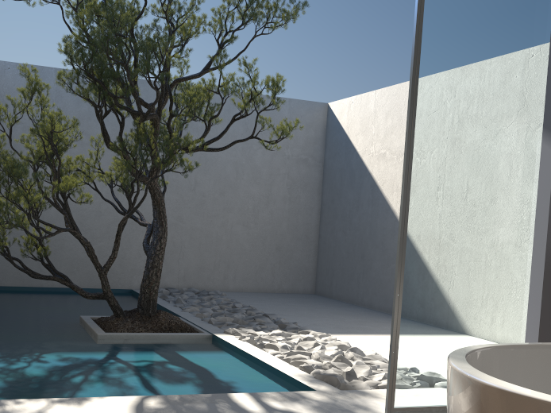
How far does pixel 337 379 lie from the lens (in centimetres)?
449

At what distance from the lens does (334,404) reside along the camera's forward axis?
3959 mm

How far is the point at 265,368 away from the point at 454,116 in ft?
7.26

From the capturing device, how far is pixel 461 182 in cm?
399

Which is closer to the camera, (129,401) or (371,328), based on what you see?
(129,401)

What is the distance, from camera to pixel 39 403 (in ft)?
11.5

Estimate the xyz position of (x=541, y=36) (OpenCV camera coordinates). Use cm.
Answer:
(151, -97, 420)

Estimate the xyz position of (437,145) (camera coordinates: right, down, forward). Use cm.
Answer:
(88, -33, 392)

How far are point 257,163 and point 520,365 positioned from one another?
7959 millimetres

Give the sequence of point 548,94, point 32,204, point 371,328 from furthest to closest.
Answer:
point 371,328 → point 32,204 → point 548,94

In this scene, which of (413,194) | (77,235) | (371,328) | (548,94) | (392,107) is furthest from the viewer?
(392,107)

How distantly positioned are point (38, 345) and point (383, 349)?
2821mm

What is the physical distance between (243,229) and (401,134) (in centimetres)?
257

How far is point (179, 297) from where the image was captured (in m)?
7.99

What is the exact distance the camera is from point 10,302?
24.3ft

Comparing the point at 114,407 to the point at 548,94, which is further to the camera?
the point at 548,94

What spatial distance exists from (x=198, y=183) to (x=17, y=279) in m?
2.66

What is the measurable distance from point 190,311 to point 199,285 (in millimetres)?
2143

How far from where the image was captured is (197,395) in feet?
12.9

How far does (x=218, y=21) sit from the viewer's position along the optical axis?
19.5 ft

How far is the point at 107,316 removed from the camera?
263 inches

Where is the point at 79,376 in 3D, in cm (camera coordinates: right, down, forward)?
(-125, 108, 436)

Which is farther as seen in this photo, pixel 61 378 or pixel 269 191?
pixel 269 191
